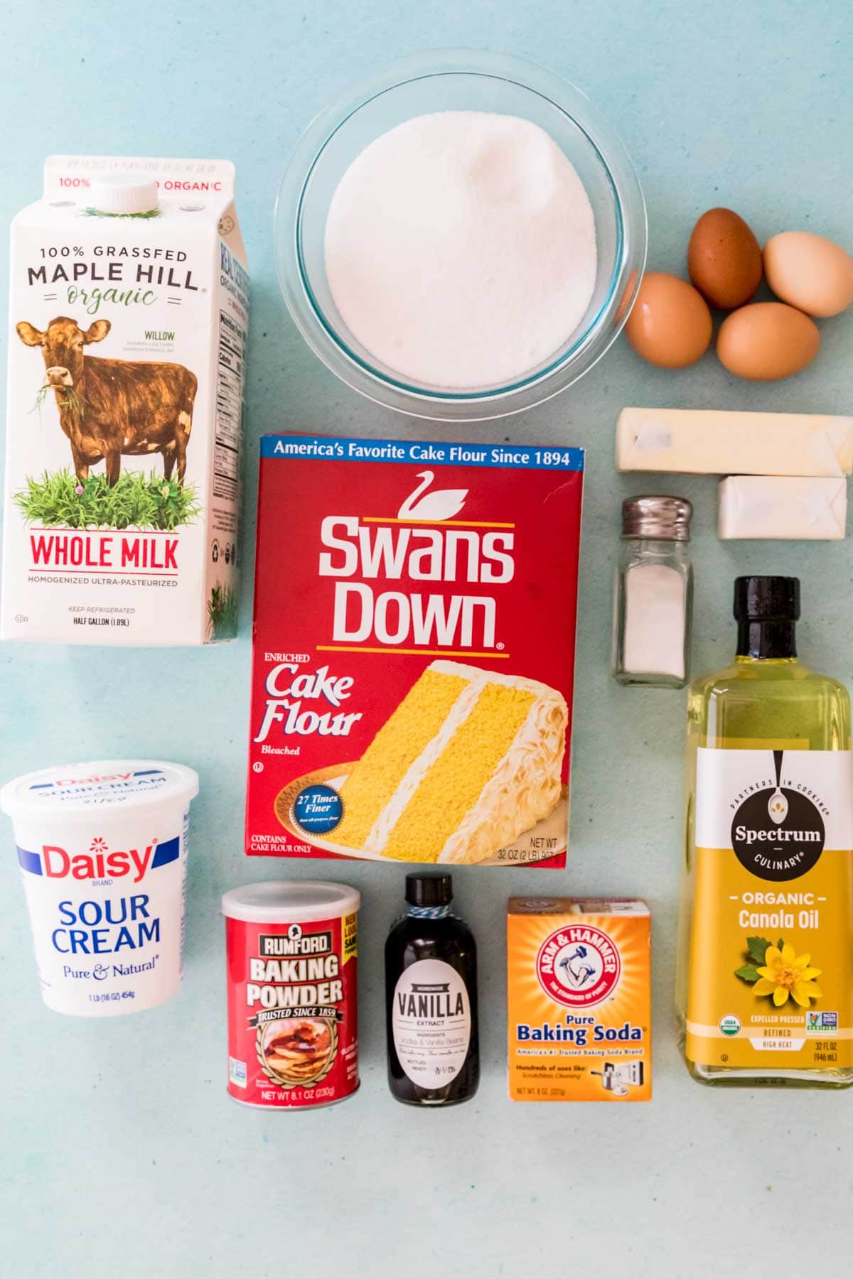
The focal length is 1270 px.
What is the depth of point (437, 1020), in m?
0.604
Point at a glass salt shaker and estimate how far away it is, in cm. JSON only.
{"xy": [654, 594], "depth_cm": 61.7}
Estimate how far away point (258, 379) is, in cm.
64.5
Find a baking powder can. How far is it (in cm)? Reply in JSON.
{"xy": [292, 993], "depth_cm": 60.1}
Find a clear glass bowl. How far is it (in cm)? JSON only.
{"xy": [459, 96], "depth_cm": 61.7}
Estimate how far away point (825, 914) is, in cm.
60.7
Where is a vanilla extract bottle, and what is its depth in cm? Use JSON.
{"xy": [431, 999], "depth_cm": 60.5}
